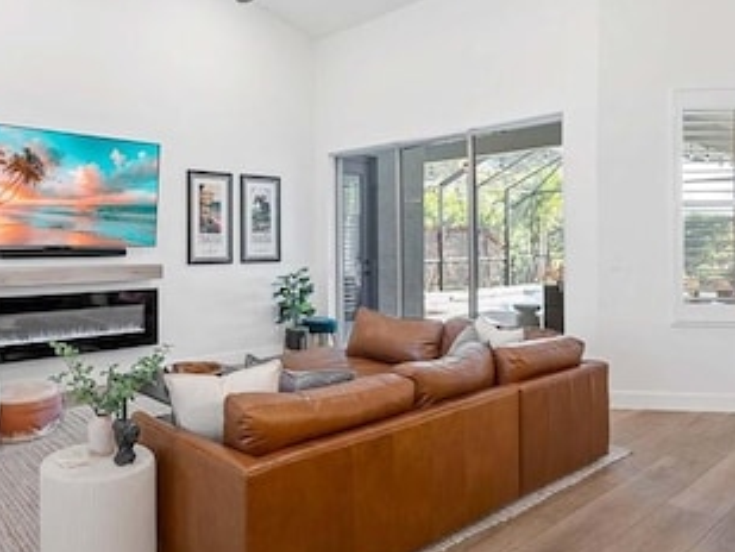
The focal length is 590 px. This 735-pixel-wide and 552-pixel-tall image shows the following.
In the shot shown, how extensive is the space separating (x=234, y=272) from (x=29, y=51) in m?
2.96

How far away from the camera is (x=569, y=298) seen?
542 cm

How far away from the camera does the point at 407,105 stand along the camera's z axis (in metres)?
6.33

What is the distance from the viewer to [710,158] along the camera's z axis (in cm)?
535

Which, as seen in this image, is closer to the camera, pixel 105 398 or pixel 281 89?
pixel 105 398

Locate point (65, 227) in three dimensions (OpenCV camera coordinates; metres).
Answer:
(-2.64, -0.42, 4.68)

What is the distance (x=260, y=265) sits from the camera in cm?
656

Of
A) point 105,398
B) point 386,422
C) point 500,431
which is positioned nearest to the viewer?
point 105,398

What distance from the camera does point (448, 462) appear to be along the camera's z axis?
9.08 feet

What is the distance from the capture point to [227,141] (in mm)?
6163

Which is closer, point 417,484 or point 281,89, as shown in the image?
point 417,484

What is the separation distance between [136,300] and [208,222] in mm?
1167

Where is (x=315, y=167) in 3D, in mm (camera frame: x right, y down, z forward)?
(-707, -1318, 7172)

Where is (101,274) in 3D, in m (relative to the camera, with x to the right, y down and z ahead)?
(-2.40, -0.01, 4.90)

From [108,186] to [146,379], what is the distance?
3431 millimetres

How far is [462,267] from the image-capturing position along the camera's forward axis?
20.4 ft

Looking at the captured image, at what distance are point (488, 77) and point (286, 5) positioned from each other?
2350 millimetres

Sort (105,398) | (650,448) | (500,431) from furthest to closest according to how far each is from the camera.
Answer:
1. (650,448)
2. (500,431)
3. (105,398)

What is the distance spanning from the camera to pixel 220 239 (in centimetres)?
609

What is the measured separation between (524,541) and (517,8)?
439 cm

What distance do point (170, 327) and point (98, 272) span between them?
3.36 ft

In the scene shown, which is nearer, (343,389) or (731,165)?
(343,389)

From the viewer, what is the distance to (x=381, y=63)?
650 centimetres
